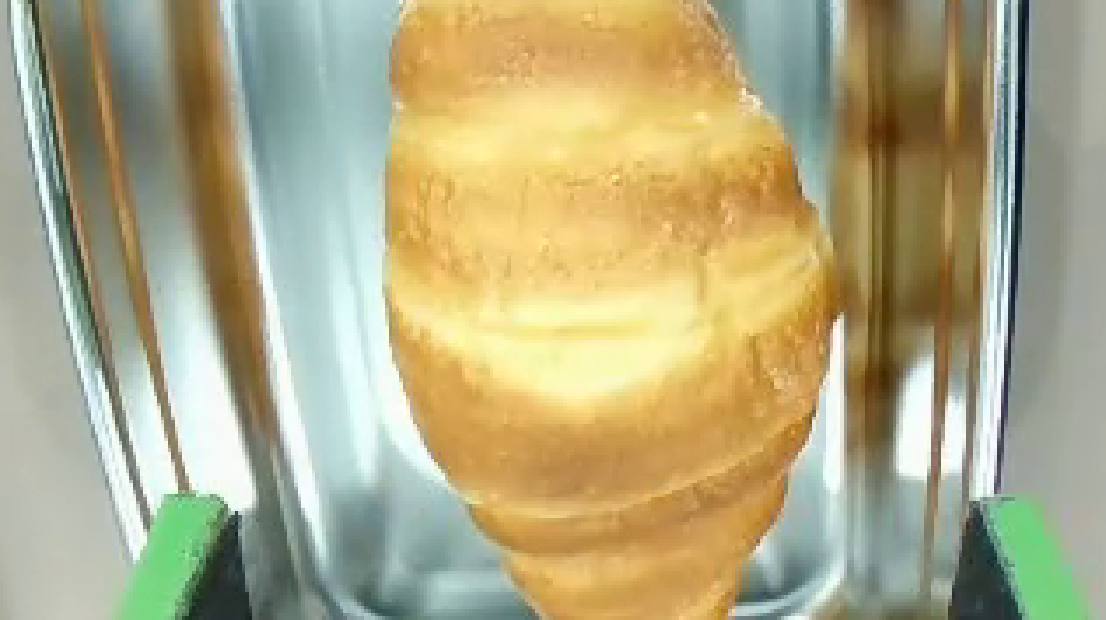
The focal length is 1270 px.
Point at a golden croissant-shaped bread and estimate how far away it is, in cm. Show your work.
Location: (607, 250)
Endpoints: (386, 271), (831, 271)
Span in the image = 831 - 386 = 445 px
Physical span ~ 6.5 cm
Distance from the camera = focal length * physical span / span in the image = 1270 * 6.5 / 445 = 18.6 cm
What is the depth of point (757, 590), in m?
0.237
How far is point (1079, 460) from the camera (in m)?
0.234
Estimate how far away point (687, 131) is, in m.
0.171
